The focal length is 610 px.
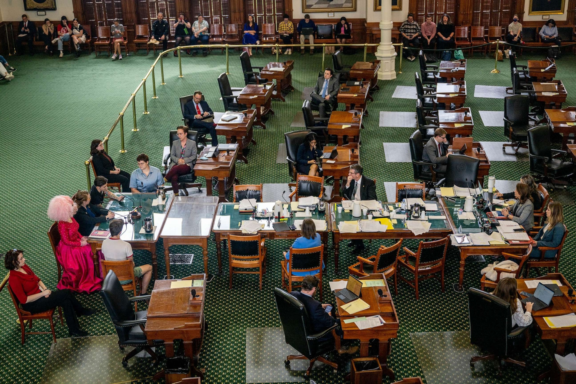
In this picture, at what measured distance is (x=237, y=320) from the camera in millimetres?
6965

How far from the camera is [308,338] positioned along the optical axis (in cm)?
582

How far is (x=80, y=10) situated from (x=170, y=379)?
51.5 feet

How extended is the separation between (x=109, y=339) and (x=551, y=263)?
5.16 m

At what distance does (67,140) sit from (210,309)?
21.3 feet

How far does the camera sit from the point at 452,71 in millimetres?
13516

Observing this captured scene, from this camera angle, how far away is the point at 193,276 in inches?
259

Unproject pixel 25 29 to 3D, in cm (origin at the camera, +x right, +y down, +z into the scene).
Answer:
(-782, -484, 1822)

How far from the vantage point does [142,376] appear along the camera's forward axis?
6156 mm

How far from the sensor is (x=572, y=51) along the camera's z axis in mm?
17391

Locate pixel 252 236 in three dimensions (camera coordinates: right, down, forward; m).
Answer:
(-0.42, 0.52, 7.11)

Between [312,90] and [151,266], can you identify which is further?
[312,90]

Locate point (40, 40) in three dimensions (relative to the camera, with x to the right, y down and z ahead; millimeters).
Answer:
(-7528, -4617, 18594)

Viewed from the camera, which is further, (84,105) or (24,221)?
(84,105)

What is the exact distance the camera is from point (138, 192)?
28.3 feet

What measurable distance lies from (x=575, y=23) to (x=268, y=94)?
10598 millimetres

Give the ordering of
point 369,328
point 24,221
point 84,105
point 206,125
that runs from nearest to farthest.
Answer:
point 369,328 → point 24,221 → point 206,125 → point 84,105

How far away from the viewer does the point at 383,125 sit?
12.6 meters

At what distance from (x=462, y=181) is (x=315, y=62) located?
29.6 ft

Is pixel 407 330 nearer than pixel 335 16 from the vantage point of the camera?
Yes

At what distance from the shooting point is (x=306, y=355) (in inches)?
235

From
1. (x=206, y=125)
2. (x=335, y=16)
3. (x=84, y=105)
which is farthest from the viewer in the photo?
(x=335, y=16)

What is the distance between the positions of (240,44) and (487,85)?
766 centimetres
